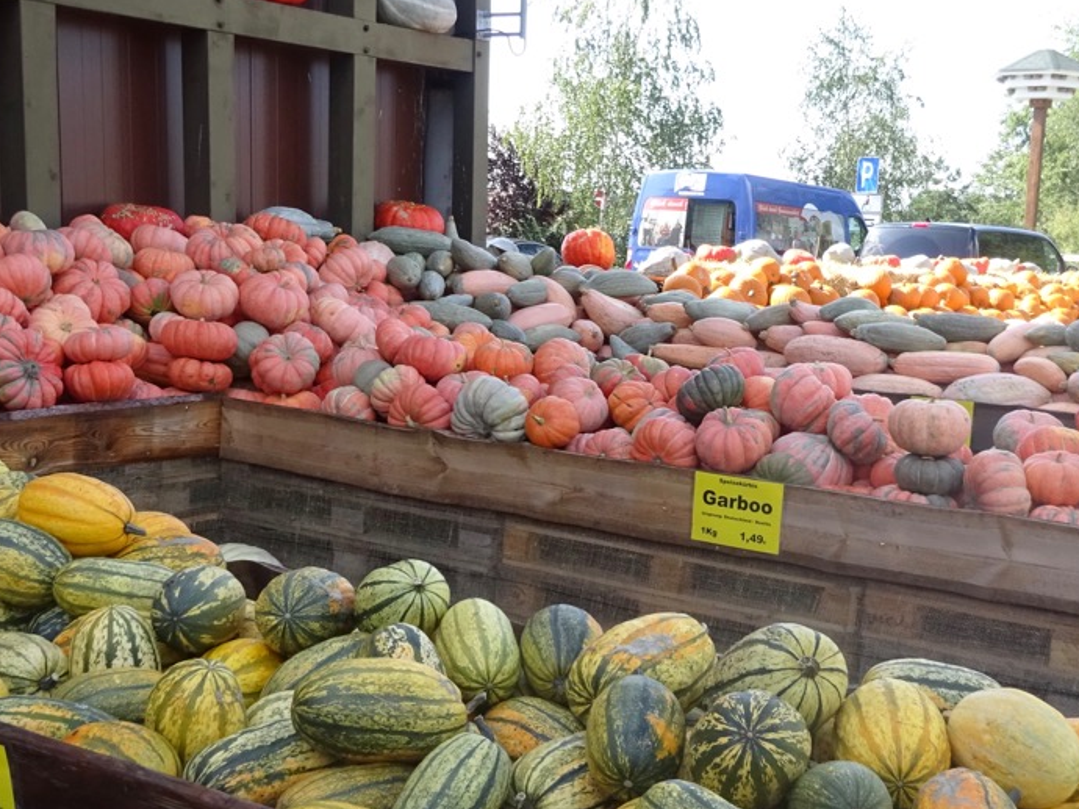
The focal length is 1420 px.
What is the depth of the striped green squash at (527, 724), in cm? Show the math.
Edges: (496, 741), (565, 709)
Physical size ≈ 13.5 cm
Apparent size = √((565 - 496)² + (741 - 709)²) = 76 px
Distance = focal length · physical size / apparent size = 1420 · 13.5 / 76 = 252.2 cm
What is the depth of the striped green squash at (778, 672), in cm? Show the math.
Edges: (718, 655), (848, 692)
Physical size ≈ 22.8 cm
Apparent size = √((848 - 718)² + (692 - 655)²) = 135 px
Distance = focal length · physical size / apparent size = 1420 · 22.8 / 135 = 239.8 cm
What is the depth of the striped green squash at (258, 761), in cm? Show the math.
Edges: (183, 776), (333, 760)
Physical size ≈ 24.1 cm
Apparent size = √((333 - 183)² + (776 - 760)²) = 151 px
Distance = focal length · physical size / apparent size = 1420 · 24.1 / 151 = 226.6 cm
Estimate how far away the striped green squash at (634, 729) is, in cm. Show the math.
Edges: (632, 674), (632, 798)
Physical size ≈ 19.1 cm
Apparent size = 798 - 674 = 124 px
Distance = focal length · physical size / apparent size = 1420 · 19.1 / 124 = 218.7 cm
